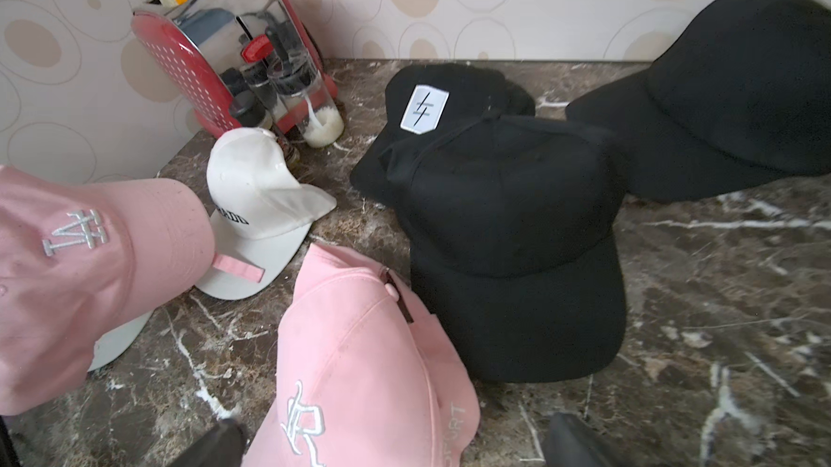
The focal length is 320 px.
### If the only one of the white LA logo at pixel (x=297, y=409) and the off-white cap at pixel (x=268, y=209) left unmoved is the one nearest the lens, is the off-white cap at pixel (x=268, y=209) left unmoved?
A) no
B) yes
A

### Which of the off-white cap at pixel (x=268, y=209) or the white LA logo sits with a smaller gap to the image's upper border?
A) the white LA logo
B) the off-white cap
B

### Which vertical edge of the frame is the closest one to the off-white cap at pixel (x=268, y=209), right or left?
A) left
B) right
A

